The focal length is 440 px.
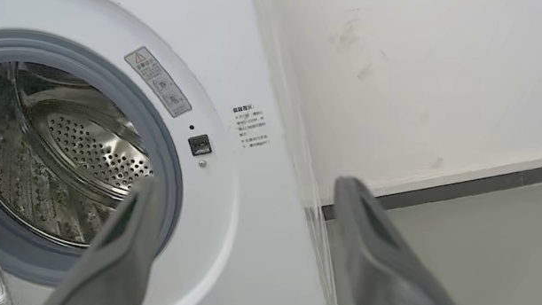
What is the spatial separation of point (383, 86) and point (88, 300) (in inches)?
39.79

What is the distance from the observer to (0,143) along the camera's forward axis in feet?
2.55

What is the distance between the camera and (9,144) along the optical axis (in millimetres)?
804

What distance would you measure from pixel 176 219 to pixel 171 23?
230 mm

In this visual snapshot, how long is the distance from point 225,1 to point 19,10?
0.695ft

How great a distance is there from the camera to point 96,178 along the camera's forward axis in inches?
36.11

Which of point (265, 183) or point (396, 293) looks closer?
point (396, 293)

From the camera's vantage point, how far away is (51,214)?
0.80 metres

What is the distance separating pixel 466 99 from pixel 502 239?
0.32 m

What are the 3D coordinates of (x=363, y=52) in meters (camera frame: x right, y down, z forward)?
(0.203, -0.223, 1.000)

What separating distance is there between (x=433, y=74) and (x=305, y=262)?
26.33 inches

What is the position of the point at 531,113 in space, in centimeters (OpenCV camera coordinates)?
(59.4, -9.0, 103.8)

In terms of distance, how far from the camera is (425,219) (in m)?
1.07

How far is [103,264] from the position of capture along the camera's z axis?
0.08 m

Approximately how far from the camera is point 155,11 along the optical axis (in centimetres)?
40.8

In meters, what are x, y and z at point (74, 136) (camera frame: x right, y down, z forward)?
(-0.412, -0.033, 0.891)

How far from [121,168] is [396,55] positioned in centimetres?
65.3

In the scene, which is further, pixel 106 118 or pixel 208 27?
pixel 106 118

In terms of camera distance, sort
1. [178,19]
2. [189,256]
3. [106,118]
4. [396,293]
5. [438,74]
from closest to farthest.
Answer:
[396,293] < [178,19] < [189,256] < [106,118] < [438,74]

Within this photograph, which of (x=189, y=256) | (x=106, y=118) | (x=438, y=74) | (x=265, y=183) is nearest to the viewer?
(x=265, y=183)

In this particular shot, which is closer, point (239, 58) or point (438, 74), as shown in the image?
point (239, 58)

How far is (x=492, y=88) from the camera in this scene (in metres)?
1.02

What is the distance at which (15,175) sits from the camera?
78.5 centimetres
